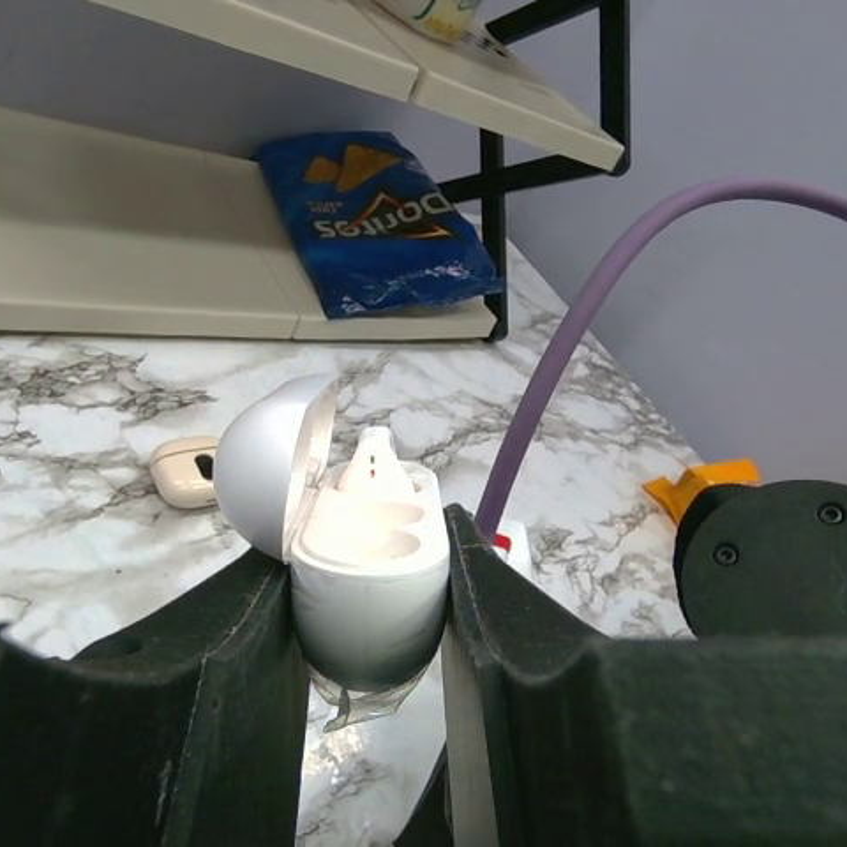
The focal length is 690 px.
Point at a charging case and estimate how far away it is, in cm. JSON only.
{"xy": [366, 556], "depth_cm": 10.0}
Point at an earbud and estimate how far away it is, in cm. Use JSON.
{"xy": [374, 475], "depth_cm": 12.5}
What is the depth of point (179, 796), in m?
0.06
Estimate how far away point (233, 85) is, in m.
0.66
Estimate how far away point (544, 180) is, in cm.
66.0
